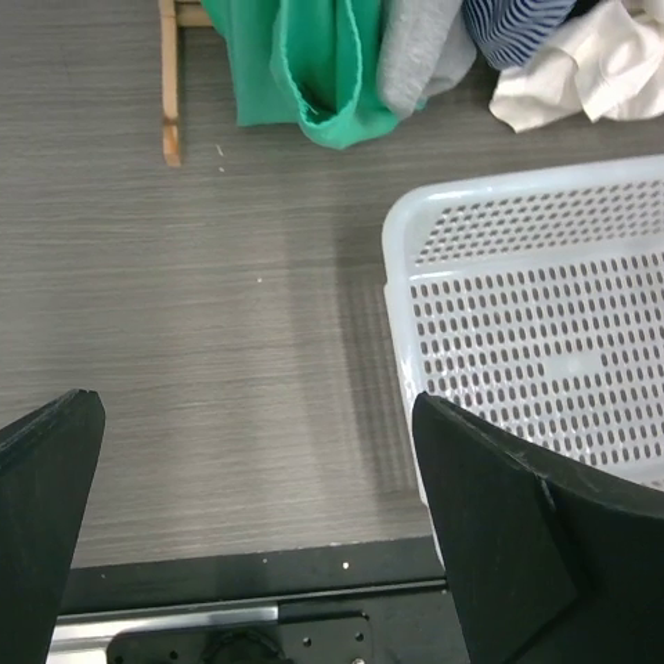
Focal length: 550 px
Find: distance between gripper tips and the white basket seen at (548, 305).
around 39.0cm
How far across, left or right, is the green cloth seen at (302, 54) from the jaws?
right by 2.3cm
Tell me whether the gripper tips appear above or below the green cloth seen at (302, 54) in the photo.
below
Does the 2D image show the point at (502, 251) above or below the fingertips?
above
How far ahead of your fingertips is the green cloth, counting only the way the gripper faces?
around 21.0cm
